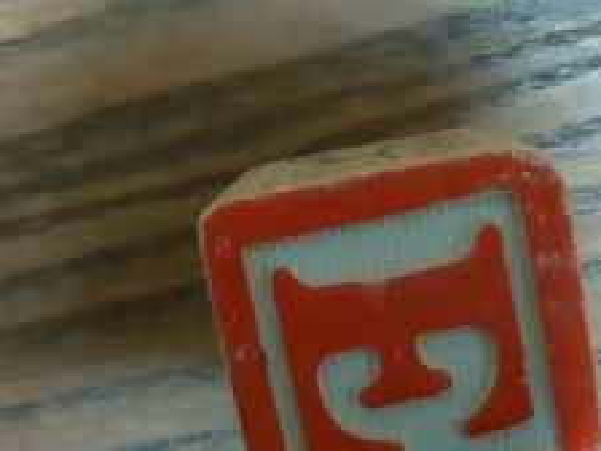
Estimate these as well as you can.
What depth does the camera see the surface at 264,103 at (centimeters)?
About 10.0 cm.
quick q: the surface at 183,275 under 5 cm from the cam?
No.
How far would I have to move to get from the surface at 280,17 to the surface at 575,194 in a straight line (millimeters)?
About 39 mm.
